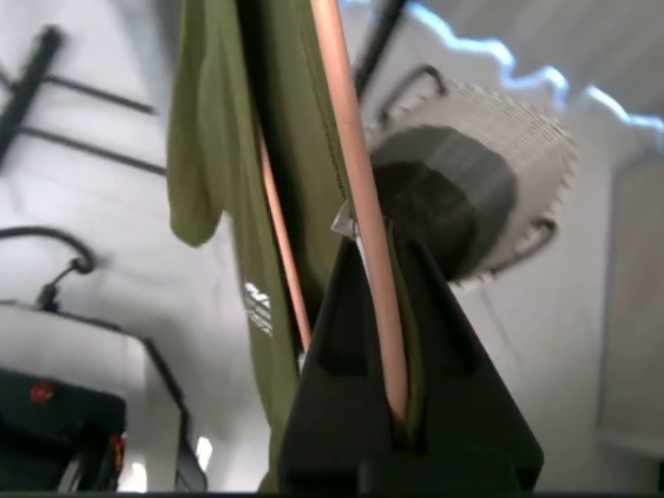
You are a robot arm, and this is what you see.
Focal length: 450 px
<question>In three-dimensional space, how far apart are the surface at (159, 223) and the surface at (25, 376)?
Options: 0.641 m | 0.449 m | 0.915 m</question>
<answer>0.449 m</answer>
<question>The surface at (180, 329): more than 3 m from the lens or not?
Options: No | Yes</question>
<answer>No</answer>
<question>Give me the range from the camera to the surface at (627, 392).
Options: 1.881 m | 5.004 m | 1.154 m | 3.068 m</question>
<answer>1.154 m</answer>
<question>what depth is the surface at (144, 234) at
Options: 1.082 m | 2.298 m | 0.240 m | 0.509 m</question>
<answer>1.082 m</answer>
